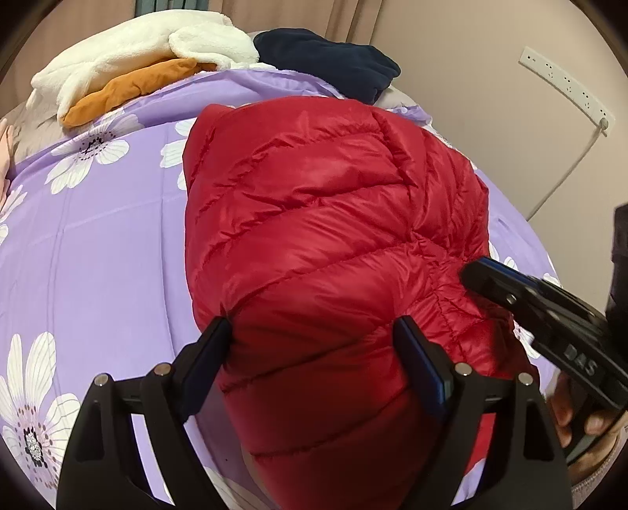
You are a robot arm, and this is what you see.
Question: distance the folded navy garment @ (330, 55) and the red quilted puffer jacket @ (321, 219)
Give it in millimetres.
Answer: Just about 497 millimetres.

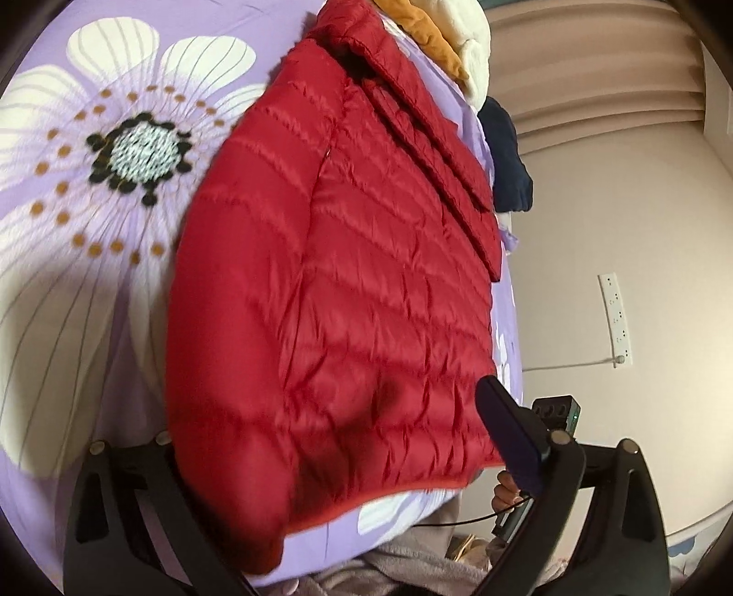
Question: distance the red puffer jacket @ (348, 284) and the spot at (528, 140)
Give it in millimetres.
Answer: Just about 1757 millimetres.

